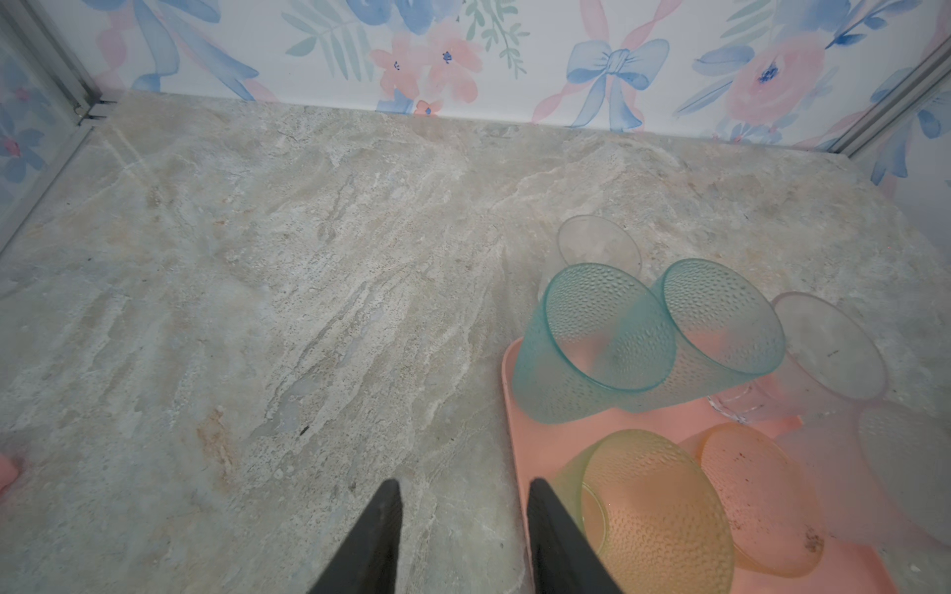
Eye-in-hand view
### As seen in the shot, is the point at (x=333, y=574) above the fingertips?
No.

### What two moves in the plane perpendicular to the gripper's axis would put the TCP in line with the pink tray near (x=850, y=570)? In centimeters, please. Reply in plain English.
To center the pink tray near (x=850, y=570) on the tool axis, the gripper moves 29.5 cm to the right and 19.7 cm down.

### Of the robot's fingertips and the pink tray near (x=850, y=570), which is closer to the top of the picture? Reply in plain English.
The robot's fingertips are closer to the top edge than the pink tray near (x=850, y=570).

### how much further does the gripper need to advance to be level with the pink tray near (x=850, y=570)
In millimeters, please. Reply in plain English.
The forward distance from the fingertips along the tool axis to the pink tray near (x=850, y=570) is 78 mm.

